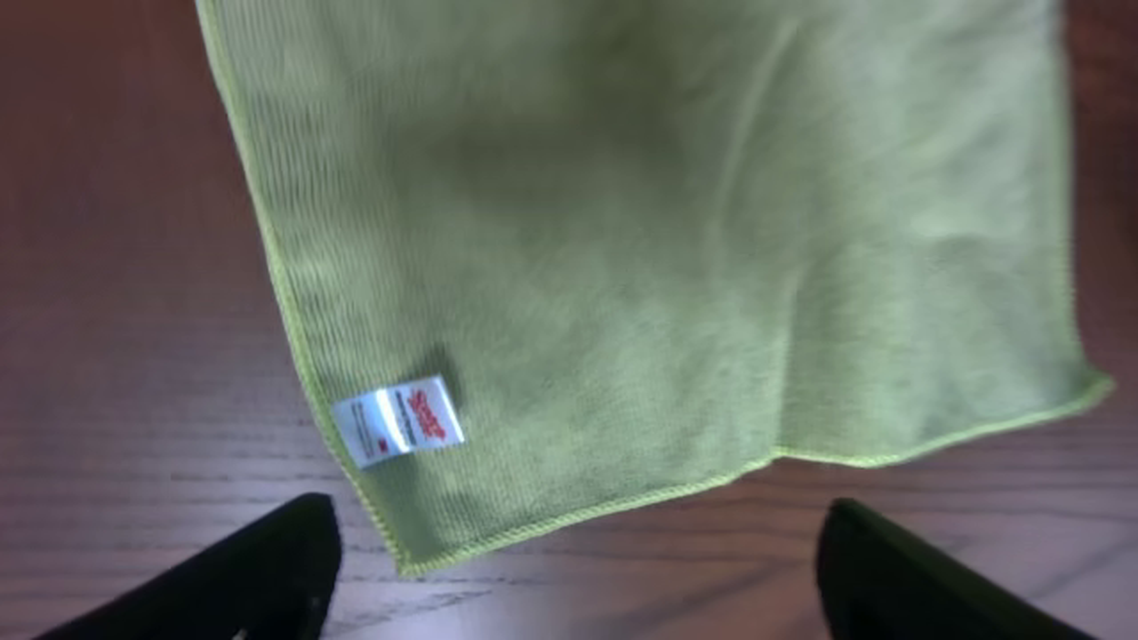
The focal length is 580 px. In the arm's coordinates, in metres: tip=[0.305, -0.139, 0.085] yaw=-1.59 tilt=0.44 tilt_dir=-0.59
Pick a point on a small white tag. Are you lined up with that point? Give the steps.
Small white tag: at (397, 420)
Spot straight below the gripper: (500, 402)
Offset right in the picture ≈ -0.031 m
Offset up in the picture ≈ -0.005 m
Picture right, in the arm's axes = (cos(yaw), sin(yaw)) = (cos(-1.59), sin(-1.59)) = (-0.019, -1.000)
Picture up, in the arm's axes = (-sin(yaw), cos(yaw)) = (1.000, -0.019)
Move = offset right * picture right + offset up * picture up = -0.031 * (-0.019, -1.000) + (-0.005) * (1.000, -0.019) = (-0.004, 0.031) m
Goal = tip + move = (0.305, -0.139) + (-0.004, 0.031) = (0.301, -0.108) m
Distance to move = sqrt((-0.004)^2 + 0.031^2) = 0.031 m
Lined up (within 0.02 m)? 0.031 >= 0.02, so no
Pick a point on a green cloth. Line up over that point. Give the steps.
Green cloth: at (685, 216)
Spot straight below the gripper: (500, 402)
Offset right in the picture ≈ 0.061 m
Offset up in the picture ≈ 0.060 m
Picture right, in the arm's axes = (cos(yaw), sin(yaw)) = (cos(-1.59), sin(-1.59)) = (-0.019, -1.000)
Picture up, in the arm's axes = (-sin(yaw), cos(yaw)) = (1.000, -0.019)
Move = offset right * picture right + offset up * picture up = 0.061 * (-0.019, -1.000) + 0.060 * (1.000, -0.019) = (0.059, -0.062) m
Goal = tip + move = (0.305, -0.139) + (0.059, -0.062) = (0.364, -0.201) m
Distance to move = sqrt(0.059^2 + (-0.062)^2) = 0.086 m
Lined up to begin with (within 0.02 m)? 0.086 >= 0.02, so no
